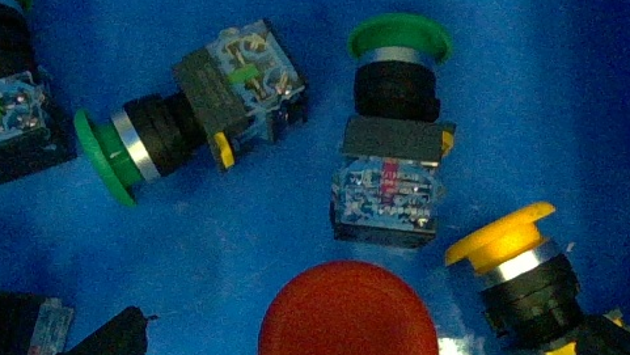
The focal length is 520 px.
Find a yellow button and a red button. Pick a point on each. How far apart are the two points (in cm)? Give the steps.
Yellow button: pixel (503, 242), depth ≈ 16.1 cm
Red button: pixel (346, 351), depth ≈ 11.0 cm
Offset across the image ≈ 5.6 cm
Depth offset = 16.1 − 11.0 = 5.1 cm
Total distance = √(offset across the image² + depth offset²) = √(5.6² + 5.1²) = 7.6 cm
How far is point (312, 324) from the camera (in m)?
0.112
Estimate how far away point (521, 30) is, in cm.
22.1
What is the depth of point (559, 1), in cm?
22.5
